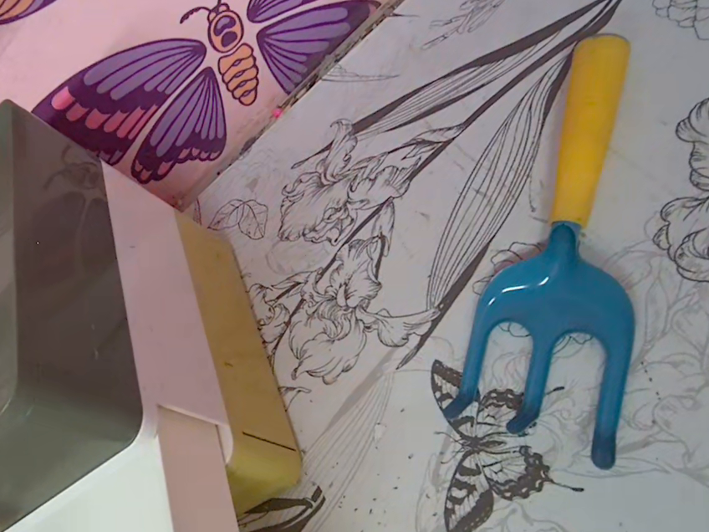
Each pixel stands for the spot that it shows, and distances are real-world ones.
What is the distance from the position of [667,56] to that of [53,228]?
338 millimetres

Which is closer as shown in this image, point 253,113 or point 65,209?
point 65,209

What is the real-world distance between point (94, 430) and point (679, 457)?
25.8 centimetres

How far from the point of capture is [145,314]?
0.298m

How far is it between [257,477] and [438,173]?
21.7 centimetres

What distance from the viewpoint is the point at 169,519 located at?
0.243m

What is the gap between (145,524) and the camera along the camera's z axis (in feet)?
1.025

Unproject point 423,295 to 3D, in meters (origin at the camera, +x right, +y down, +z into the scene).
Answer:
(0.038, 0.017, 0.378)

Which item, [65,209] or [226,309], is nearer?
[65,209]

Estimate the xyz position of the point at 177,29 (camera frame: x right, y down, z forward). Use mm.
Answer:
(-141, -178, 438)

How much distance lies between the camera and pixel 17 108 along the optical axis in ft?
0.966

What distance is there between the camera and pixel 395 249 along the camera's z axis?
1.309 ft

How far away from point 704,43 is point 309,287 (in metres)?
0.245

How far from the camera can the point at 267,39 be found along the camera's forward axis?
0.483 metres

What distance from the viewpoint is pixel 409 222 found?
15.81 inches

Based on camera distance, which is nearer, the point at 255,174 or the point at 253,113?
the point at 255,174

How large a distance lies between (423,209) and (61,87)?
297 millimetres

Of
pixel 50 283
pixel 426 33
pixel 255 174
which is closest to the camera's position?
pixel 50 283

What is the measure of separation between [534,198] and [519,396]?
10.7 centimetres

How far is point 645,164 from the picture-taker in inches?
13.79

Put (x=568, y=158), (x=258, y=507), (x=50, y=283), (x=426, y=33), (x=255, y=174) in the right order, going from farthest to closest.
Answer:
(x=255, y=174), (x=426, y=33), (x=258, y=507), (x=568, y=158), (x=50, y=283)

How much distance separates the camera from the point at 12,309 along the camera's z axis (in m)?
0.214

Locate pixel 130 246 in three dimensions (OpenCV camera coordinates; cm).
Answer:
(-13.5, -1.2, 32.3)
